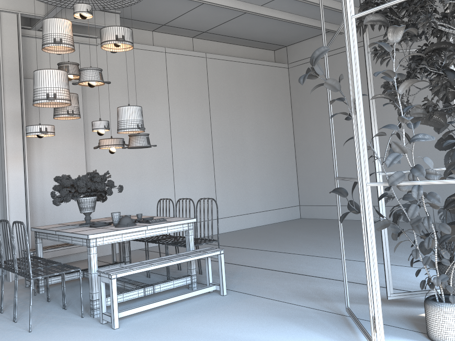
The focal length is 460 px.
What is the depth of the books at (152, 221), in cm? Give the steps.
Edge pixels: (138, 221), (166, 221)
True size ~ 31.0 cm
Apparent size = 166 - 138 = 28 px
Depth = focal length * true size / apparent size = 460 * 31.0 / 28 = 509.3 cm
